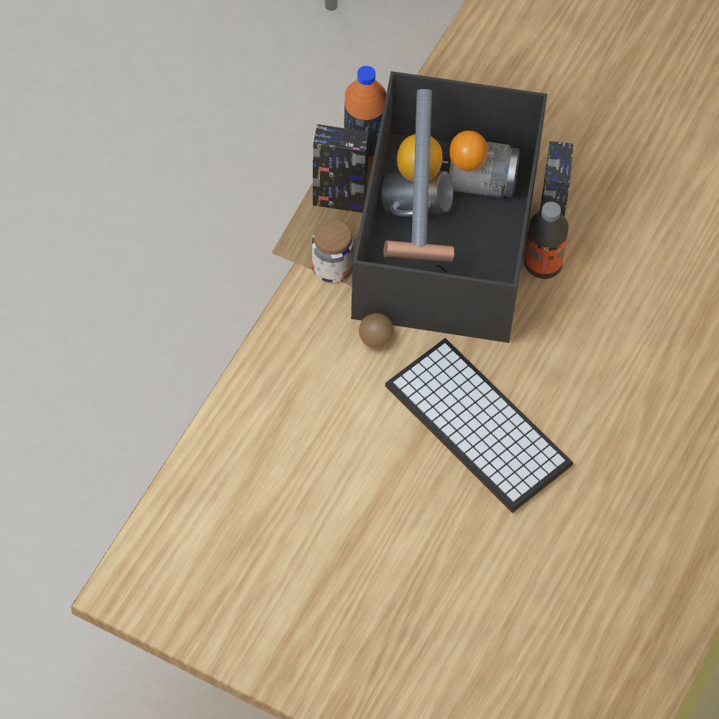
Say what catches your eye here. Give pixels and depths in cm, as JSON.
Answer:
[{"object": "ball", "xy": [376, 330], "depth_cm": 411.4}, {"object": "box", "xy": [340, 167], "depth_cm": 418.8}]

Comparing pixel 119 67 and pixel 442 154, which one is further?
pixel 119 67

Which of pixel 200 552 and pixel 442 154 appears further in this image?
pixel 442 154

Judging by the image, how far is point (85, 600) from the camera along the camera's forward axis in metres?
3.92

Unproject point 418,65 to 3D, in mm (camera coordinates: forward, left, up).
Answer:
(5410, -123, 618)

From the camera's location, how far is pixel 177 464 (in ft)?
13.27

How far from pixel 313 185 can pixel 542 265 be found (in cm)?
40.1

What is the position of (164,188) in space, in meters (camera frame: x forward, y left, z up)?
(5.240, 0.398, 0.348)

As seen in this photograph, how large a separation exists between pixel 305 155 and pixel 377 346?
1232 millimetres

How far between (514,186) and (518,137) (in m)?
0.11

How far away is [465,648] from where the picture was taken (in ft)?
12.77

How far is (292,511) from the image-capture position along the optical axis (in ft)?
13.14

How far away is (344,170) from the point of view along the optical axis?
419.3 centimetres

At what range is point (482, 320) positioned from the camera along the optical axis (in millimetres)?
4122

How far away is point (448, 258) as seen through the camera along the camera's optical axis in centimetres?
411.4

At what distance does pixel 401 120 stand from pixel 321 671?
99.6 centimetres

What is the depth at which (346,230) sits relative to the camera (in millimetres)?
4155
